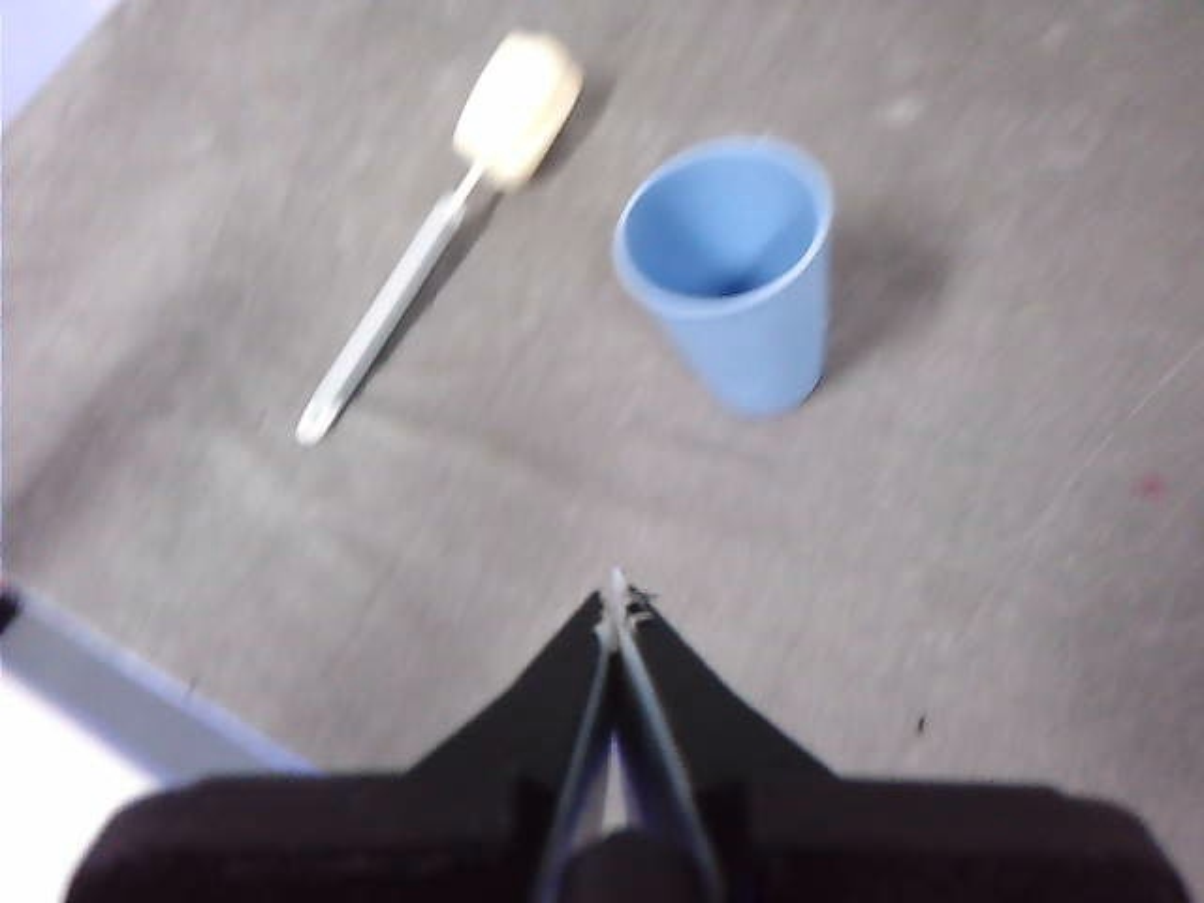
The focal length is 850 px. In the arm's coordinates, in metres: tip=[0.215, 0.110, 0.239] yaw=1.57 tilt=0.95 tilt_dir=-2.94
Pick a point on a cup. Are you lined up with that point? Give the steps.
Cup: at (734, 273)
Where the gripper would land, going straight down: (774, 827)
Offset right in the picture: about 0.010 m (as if seen from straight overhead; perspective puts the point's pixel left of the landing spot)
Offset up in the picture: about 0.234 m
Picture right, in the arm's axes = (cos(yaw), sin(yaw)) = (cos(1.57), sin(1.57)) = (0.001, 1.000)
Picture up, in the arm's axes = (-sin(yaw), cos(yaw)) = (-1.000, 0.001)
Move = offset right * picture right + offset up * picture up = 0.010 * (0.001, 1.000) + 0.234 * (-1.000, 0.001) = (-0.234, 0.010) m
New position = tip + move = (0.215, 0.110) + (-0.234, 0.010) = (-0.019, 0.120) m
Distance to move = sqrt((-0.234)^2 + 0.010^2) = 0.234 m
Lined up (within 0.02 m)? 0.234 >= 0.02, so no
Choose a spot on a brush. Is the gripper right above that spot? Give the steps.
Brush: at (435, 226)
Where the gripper would land, going straight down: (774, 827)
Offset right in the picture: about -0.167 m
Offset up in the picture: about 0.333 m
Picture right, in the arm's axes = (cos(yaw), sin(yaw)) = (cos(1.57), sin(1.57)) = (0.001, 1.000)
Picture up, in the arm's axes = (-sin(yaw), cos(yaw)) = (-1.000, 0.001)
Move = offset right * picture right + offset up * picture up = -0.167 * (0.001, 1.000) + 0.333 * (-1.000, 0.001) = (-0.333, -0.167) m
New position = tip + move = (0.215, 0.110) + (-0.333, -0.167) = (-0.118, -0.057) m
Distance to move = sqrt((-0.333)^2 + (-0.167)^2) = 0.373 m
Lined up (within 0.02 m)? 0.373 >= 0.02, so no
